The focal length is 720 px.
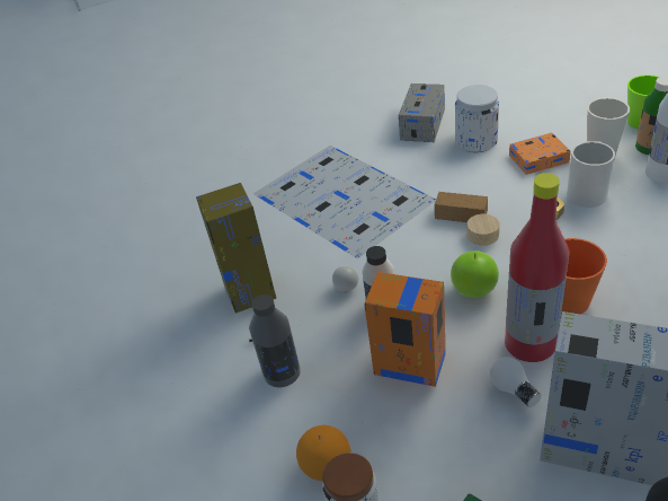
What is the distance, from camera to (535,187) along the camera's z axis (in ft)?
2.864

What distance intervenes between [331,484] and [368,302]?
248mm

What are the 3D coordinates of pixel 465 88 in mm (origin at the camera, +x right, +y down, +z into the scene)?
(259, -316, 1420)

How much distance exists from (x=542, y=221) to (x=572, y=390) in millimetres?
214

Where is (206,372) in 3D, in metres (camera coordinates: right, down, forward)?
(-0.195, 0.188, 1.106)

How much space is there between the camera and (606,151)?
4.145ft

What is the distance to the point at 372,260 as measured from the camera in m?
1.077

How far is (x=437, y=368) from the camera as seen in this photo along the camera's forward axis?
1024 millimetres

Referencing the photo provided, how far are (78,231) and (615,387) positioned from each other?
3.402 ft

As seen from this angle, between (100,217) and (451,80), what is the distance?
828 mm

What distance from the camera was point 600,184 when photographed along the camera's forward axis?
4.095ft

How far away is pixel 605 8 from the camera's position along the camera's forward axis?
1.836 m

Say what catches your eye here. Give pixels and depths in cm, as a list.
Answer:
- box [539,154]: 137.0 cm
- ball [345,278]: 116.9 cm

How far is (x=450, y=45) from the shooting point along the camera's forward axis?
1787 mm

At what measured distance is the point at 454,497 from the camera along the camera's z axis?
35.51 inches
